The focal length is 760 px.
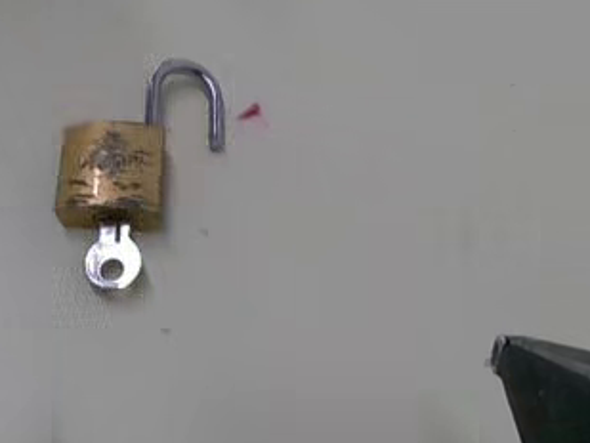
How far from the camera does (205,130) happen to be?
0.183 metres

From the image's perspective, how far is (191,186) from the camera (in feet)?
0.575

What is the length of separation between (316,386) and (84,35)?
4.14 inches

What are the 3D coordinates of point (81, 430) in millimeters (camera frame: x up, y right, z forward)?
(-42, -42, 144)

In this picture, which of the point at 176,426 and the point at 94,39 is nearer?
the point at 176,426

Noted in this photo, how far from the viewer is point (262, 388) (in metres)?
0.155

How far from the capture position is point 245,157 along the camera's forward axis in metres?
0.182

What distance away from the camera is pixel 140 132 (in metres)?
0.168

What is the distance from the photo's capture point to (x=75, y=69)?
18.4 cm

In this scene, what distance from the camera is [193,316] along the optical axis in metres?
0.160

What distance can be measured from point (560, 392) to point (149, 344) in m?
0.088

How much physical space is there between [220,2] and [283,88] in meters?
0.031

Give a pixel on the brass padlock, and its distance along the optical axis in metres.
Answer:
(113,176), 0.161 metres

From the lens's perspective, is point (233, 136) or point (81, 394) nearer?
point (81, 394)

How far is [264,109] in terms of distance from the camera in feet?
0.621

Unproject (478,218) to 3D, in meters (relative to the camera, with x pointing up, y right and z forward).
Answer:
(0.000, 0.042, 0.184)

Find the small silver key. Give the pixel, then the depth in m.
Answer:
[113,256], 0.161 m

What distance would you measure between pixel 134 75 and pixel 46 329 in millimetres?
70

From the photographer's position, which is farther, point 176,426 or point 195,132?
point 195,132
